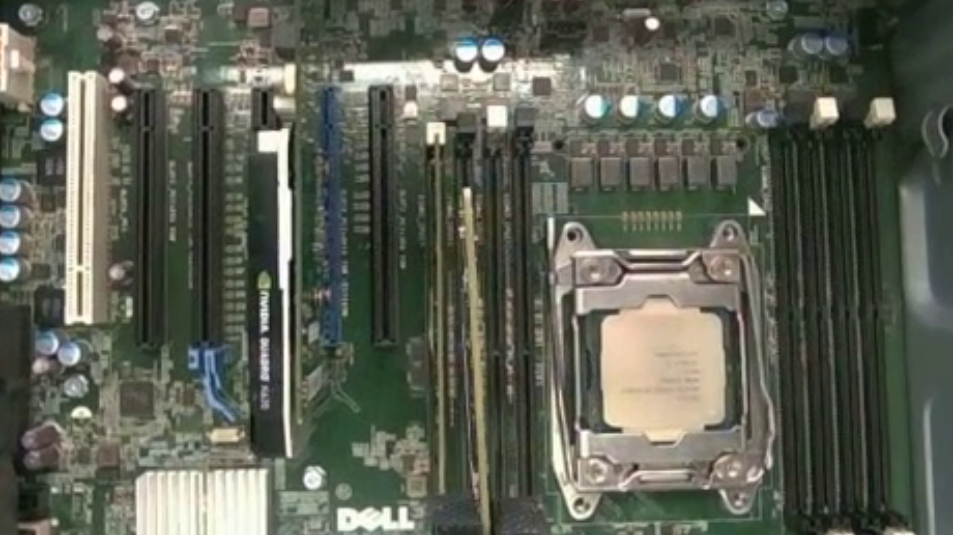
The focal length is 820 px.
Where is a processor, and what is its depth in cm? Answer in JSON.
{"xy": [655, 363], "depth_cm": 28.3}
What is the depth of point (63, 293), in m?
0.281
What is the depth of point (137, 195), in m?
0.282
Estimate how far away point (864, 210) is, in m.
0.293
